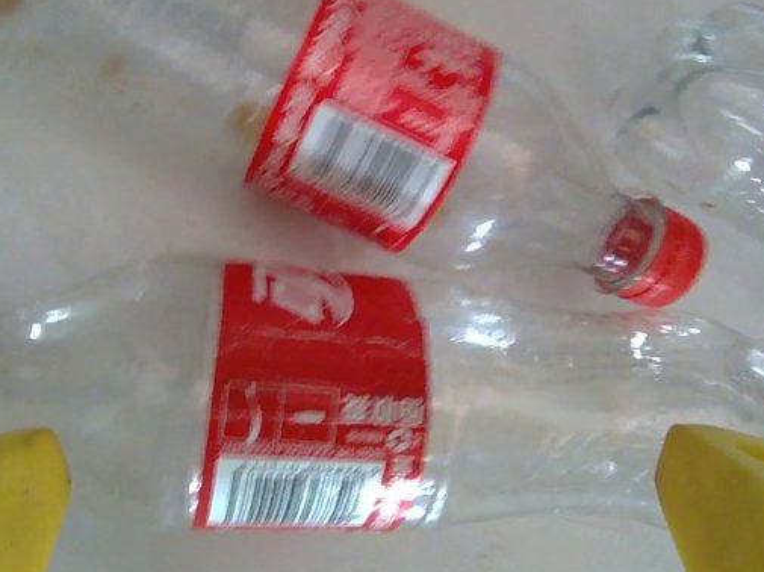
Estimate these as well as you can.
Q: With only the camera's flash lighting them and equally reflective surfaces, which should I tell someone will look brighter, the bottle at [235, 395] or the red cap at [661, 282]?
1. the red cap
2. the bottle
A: 2.
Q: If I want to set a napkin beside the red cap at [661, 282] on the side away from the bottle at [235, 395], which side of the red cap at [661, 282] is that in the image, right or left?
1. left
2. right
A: 2.
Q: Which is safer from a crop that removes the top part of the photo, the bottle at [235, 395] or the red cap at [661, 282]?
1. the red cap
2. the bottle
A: 2.
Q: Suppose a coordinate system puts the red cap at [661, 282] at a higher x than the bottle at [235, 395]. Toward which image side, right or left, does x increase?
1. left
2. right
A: 2.
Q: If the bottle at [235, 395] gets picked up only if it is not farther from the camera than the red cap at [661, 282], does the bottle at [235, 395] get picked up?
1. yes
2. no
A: 1.
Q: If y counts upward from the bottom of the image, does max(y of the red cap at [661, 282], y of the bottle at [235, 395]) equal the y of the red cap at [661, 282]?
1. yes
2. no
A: 1.
